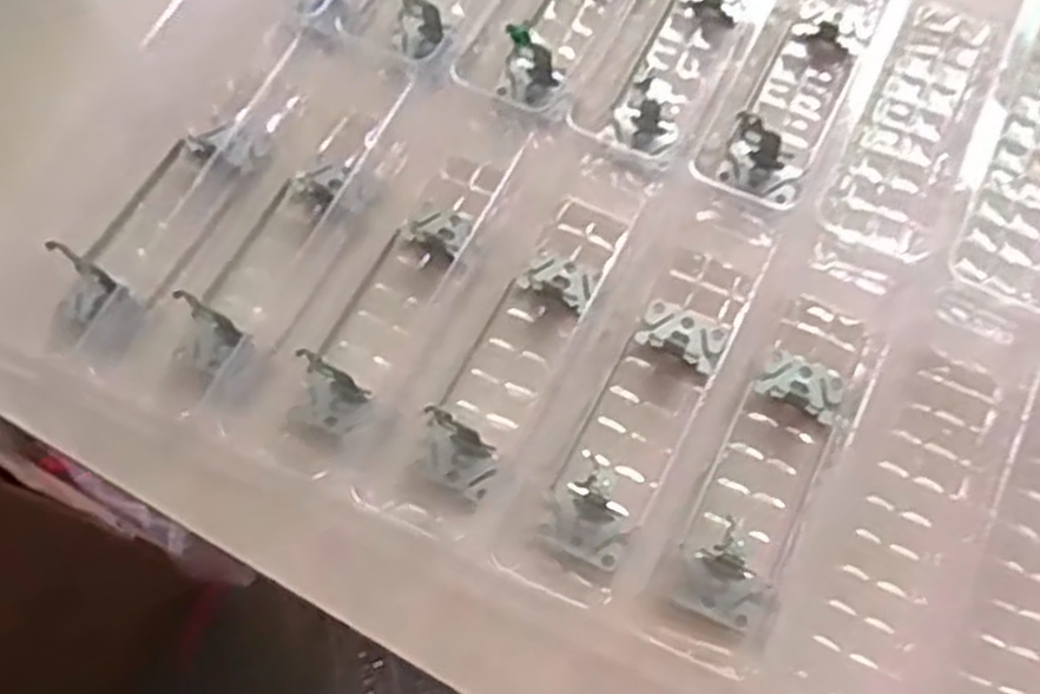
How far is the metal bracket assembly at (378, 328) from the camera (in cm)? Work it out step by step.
Endpoints: (456, 211), (299, 434)
Physical size ≈ 10.4 cm
Apparent size = √((456 - 299)² + (434 - 211)²) = 273 px
Focal length ≈ 910 px
Distance = focal length × physical size / apparent size = 910 × 10.4 / 273 = 34.7 cm
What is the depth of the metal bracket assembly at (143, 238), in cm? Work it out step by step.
Endpoints: (230, 121), (61, 345)
Physical size ≈ 10.9 cm
Apparent size = √((230 - 61)² + (345 - 121)²) = 281 px
Distance = focal length × physical size / apparent size = 910 × 10.9 / 281 = 35.3 cm
